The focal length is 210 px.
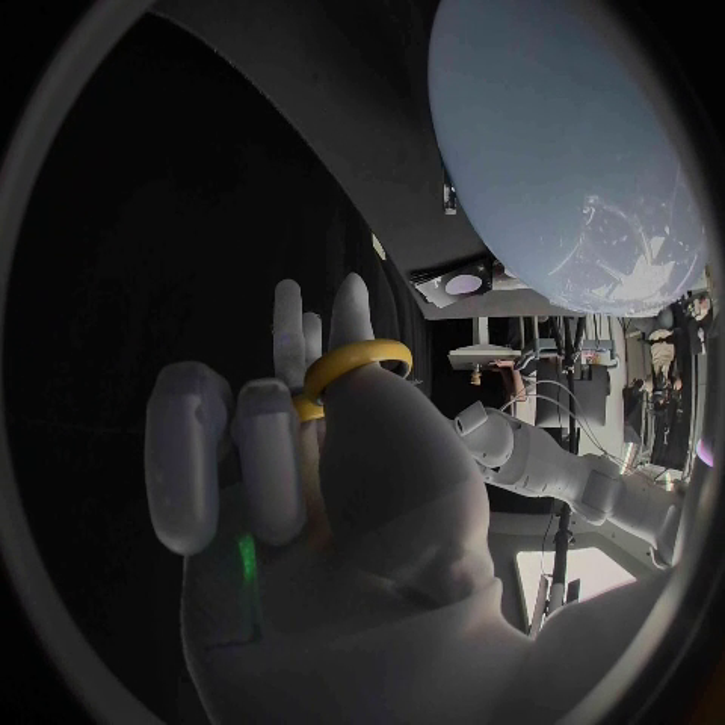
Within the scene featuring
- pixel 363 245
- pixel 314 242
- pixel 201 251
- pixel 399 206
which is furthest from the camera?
pixel 363 245

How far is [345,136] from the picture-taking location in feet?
0.547

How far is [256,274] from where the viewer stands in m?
0.463

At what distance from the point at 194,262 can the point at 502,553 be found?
278.4 centimetres

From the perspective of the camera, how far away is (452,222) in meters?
0.269

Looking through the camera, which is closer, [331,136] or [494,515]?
[331,136]

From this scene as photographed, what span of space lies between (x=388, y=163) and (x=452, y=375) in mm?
2838

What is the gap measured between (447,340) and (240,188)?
111.60 inches

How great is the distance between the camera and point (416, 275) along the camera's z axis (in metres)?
0.429

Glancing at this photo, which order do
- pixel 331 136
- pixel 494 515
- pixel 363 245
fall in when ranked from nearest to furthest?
pixel 331 136 < pixel 363 245 < pixel 494 515

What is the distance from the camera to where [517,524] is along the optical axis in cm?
174.6

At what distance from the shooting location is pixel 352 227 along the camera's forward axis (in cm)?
87.0

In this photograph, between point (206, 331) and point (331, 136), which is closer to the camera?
point (331, 136)

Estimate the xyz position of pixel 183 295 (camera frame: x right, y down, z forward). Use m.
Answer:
(-0.348, -0.108, 0.312)

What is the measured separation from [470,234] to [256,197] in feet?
1.697

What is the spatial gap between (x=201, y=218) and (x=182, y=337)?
21.3 cm

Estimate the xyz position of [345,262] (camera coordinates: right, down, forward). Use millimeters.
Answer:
(-51, -339, 817)

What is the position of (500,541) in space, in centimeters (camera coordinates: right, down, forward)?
(161.3, 161.4, 160.7)

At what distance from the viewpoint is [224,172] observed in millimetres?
350

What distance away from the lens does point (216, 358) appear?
384mm

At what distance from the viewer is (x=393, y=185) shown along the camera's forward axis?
224 mm

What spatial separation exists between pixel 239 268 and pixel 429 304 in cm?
52.7
